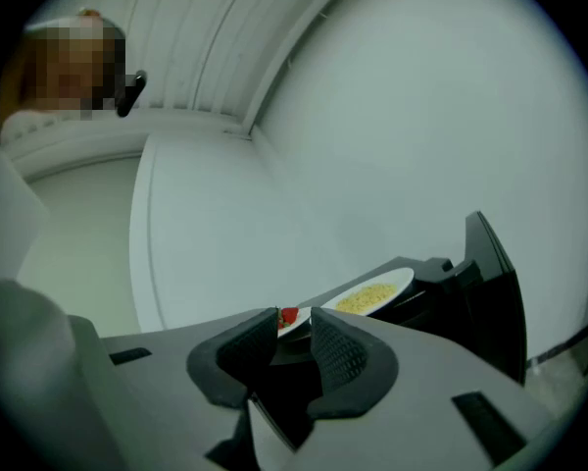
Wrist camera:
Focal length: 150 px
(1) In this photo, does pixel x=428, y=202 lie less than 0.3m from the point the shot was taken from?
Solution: no
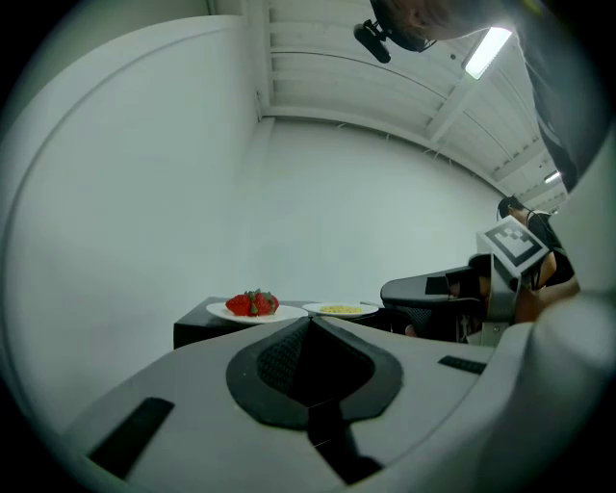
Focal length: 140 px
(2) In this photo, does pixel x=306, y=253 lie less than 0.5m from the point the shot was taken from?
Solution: no
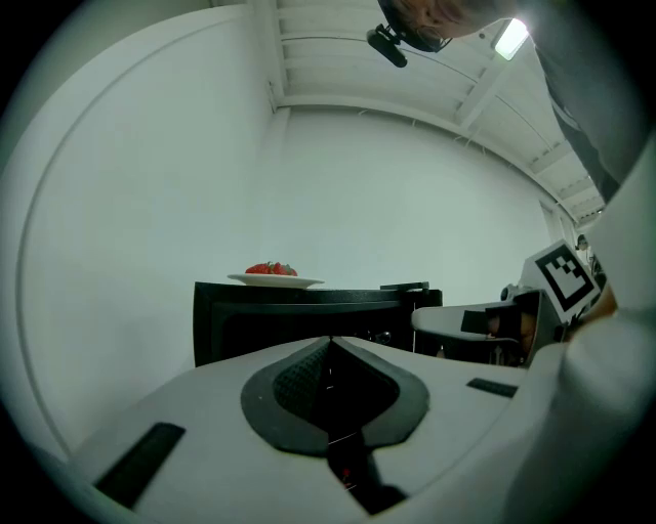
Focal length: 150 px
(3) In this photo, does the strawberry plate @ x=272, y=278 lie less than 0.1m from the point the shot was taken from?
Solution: no
